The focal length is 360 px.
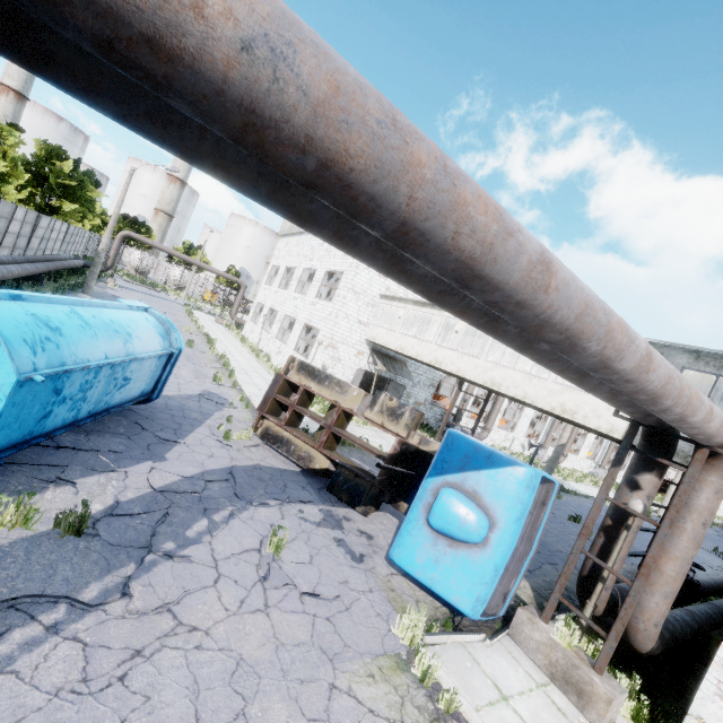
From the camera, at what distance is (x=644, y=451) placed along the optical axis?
717 cm

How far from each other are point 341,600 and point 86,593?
12.2 feet

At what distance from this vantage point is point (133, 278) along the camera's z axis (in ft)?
163

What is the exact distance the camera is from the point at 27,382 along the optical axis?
16.6 feet

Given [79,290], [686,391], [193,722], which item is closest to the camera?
[193,722]

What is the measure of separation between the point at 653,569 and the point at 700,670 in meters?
5.40

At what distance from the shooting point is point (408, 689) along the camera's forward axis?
5.01 metres

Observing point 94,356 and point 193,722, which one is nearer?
point 193,722

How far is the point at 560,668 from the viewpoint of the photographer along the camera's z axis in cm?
628

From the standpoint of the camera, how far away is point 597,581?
7.17m

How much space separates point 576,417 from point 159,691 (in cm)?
1233

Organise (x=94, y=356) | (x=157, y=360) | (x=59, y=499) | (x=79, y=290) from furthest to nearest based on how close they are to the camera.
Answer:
(x=79, y=290) > (x=157, y=360) > (x=94, y=356) > (x=59, y=499)

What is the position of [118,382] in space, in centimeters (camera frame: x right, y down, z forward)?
(-518, 45, 770)

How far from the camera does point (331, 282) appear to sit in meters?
41.2

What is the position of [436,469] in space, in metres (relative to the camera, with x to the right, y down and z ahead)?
(1.46, 2.09, 7.02)

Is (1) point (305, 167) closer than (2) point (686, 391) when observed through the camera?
Yes

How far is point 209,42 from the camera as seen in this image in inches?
51.9

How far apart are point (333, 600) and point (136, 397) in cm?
672

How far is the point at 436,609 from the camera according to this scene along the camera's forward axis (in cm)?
697

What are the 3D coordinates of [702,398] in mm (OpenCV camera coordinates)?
(4413, 476, 4684)

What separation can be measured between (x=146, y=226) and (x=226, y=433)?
76697mm

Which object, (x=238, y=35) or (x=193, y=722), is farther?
(x=193, y=722)

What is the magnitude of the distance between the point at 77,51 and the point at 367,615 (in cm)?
736
